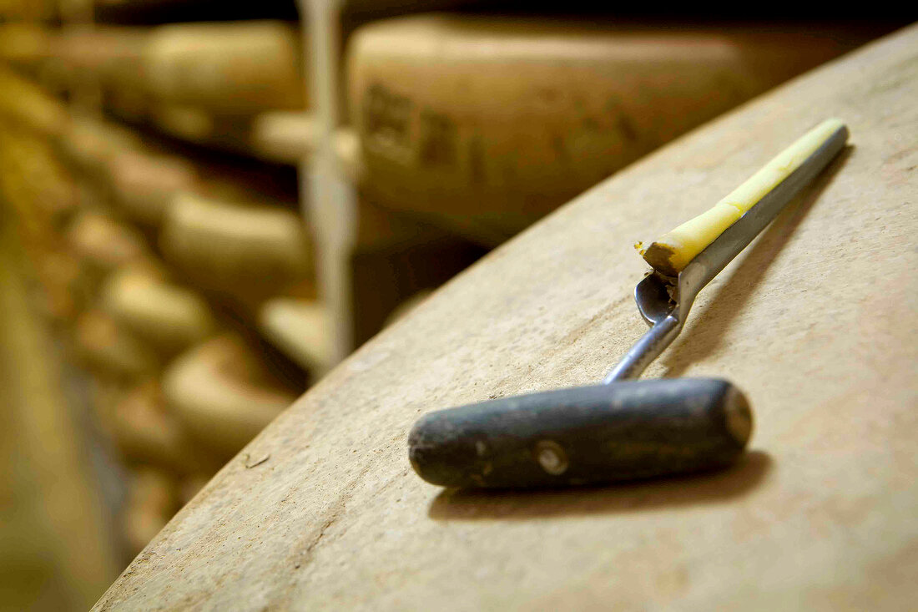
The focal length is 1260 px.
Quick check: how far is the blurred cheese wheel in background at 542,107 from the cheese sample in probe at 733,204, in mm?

about 298 mm

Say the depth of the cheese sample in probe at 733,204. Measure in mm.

about 434 mm

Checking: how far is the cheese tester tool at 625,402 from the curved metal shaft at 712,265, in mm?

about 99 mm

